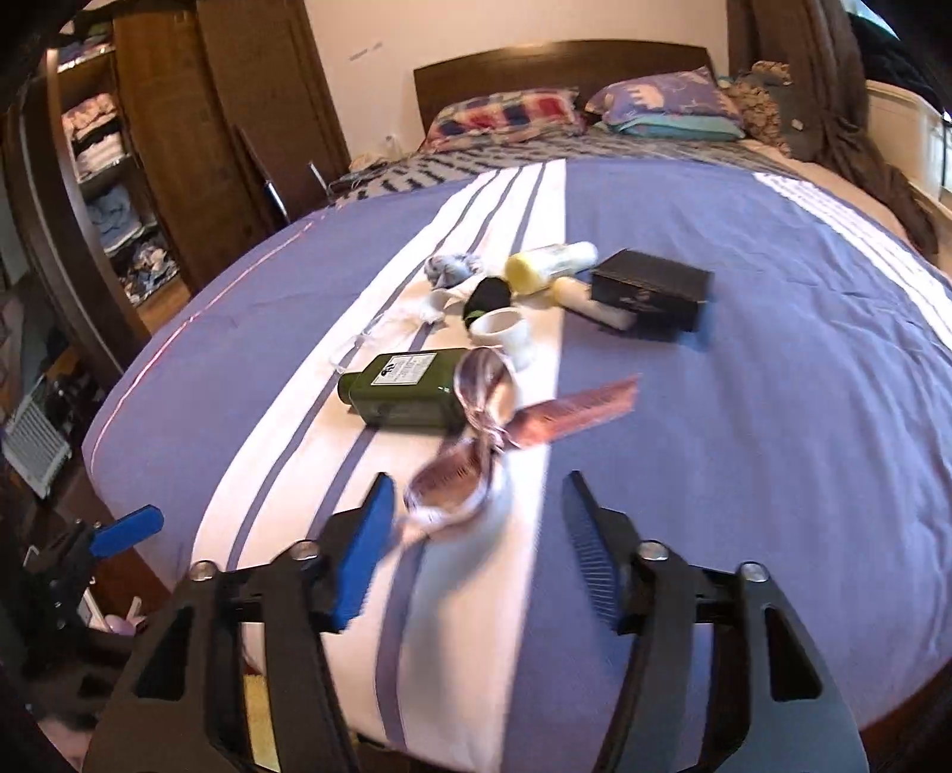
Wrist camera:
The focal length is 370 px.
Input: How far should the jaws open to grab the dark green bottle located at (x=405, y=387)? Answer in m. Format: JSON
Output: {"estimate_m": 0.044}
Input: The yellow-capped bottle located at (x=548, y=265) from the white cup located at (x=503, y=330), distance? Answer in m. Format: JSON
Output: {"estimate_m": 0.086}
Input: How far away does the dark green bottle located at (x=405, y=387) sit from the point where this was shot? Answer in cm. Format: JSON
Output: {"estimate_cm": 18.1}
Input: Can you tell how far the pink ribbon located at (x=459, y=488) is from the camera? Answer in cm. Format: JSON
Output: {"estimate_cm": 13.0}
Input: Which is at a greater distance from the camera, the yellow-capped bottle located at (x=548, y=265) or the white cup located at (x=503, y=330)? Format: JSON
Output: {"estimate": "yellow-capped bottle"}
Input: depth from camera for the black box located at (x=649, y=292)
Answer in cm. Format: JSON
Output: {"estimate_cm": 18.5}
